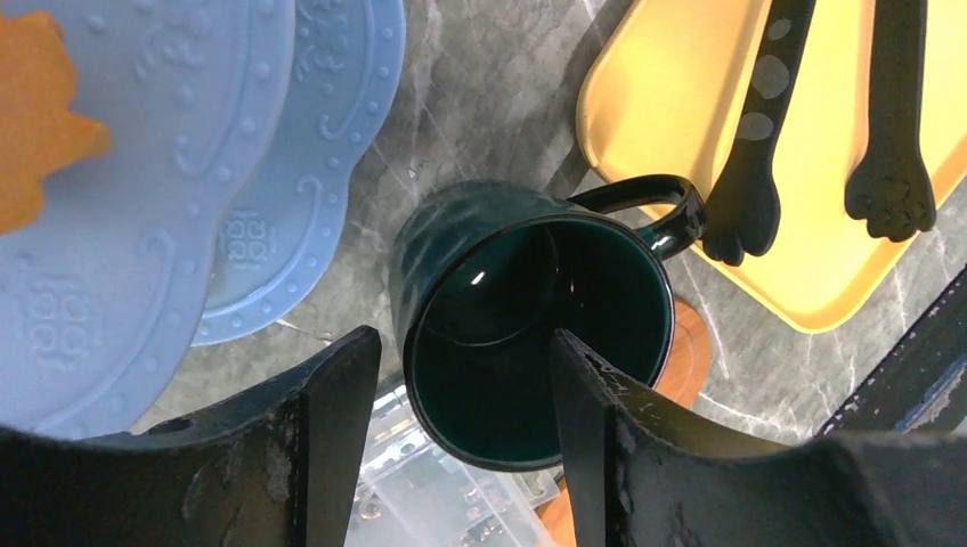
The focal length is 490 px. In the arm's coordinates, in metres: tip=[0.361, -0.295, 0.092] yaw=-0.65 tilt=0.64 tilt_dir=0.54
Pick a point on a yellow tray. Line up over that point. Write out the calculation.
Yellow tray: at (666, 84)
Going straight down, the gripper lands at: (422, 266)
Error right in the picture ≈ 0.111 m
Error up in the picture ≈ 0.079 m
Picture right, in the arm's axes = (cos(yaw), sin(yaw)) = (cos(-0.65), sin(-0.65)) = (0.796, -0.605)
Picture up, in the arm's axes = (-sin(yaw), cos(yaw)) = (0.605, 0.796)
Move = error right × picture right + error up × picture up = 0.111 × (0.796, -0.605) + 0.079 × (0.605, 0.796) = (0.136, -0.004) m
Goal = tip + move = (0.361, -0.295) + (0.136, -0.004) = (0.497, -0.299) m
Length of the move = √(0.136² + (-0.004)²) = 0.136 m
Lined up to begin with (within 0.02 m)? 0.136 ≥ 0.02, so no
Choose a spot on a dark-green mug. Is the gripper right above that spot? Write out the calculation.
Dark-green mug: at (514, 264)
Going straight down, the gripper lands at: (422, 266)
Error right in the picture ≈ 0.039 m
Error up in the picture ≈ 0.001 m
Picture right, in the arm's axes = (cos(yaw), sin(yaw)) = (cos(-0.65), sin(-0.65)) = (0.796, -0.605)
Picture up, in the arm's axes = (-sin(yaw), cos(yaw)) = (0.605, 0.796)
Move = error right × picture right + error up × picture up = 0.039 × (0.796, -0.605) + 0.001 × (0.605, 0.796) = (0.032, -0.023) m
Goal = tip + move = (0.361, -0.295) + (0.032, -0.023) = (0.393, -0.318) m
Length of the move = √(0.032² + (-0.023)²) = 0.039 m
Lined up (within 0.02 m)? 0.039 ≥ 0.02, so no
